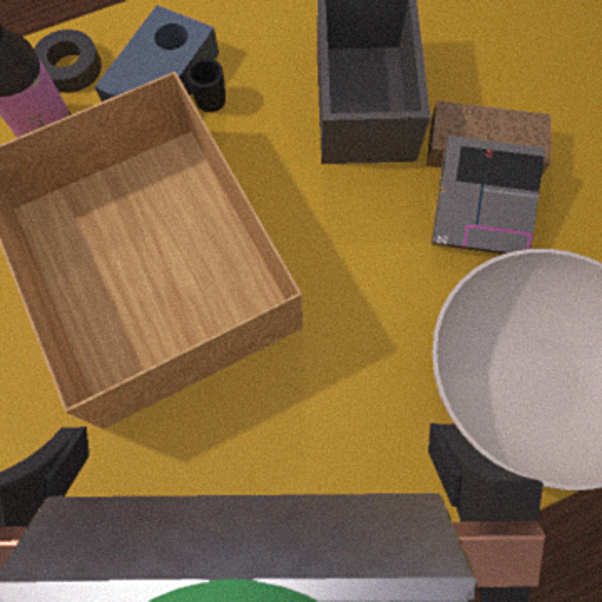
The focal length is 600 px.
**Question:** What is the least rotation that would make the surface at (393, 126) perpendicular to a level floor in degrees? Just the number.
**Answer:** 2

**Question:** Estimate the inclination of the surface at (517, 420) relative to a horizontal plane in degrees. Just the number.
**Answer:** 5

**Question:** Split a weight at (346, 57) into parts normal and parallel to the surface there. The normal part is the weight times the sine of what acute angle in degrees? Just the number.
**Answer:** 89

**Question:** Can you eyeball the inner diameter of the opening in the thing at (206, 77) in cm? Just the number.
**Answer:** 2.6

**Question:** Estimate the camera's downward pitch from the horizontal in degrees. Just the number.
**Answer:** 70

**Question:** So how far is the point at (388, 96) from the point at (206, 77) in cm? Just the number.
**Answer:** 17.4

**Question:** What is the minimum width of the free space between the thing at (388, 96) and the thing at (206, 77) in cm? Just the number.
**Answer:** 8.7

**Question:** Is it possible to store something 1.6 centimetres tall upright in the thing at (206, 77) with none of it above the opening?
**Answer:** yes

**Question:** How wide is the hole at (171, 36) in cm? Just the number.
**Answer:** 3.2

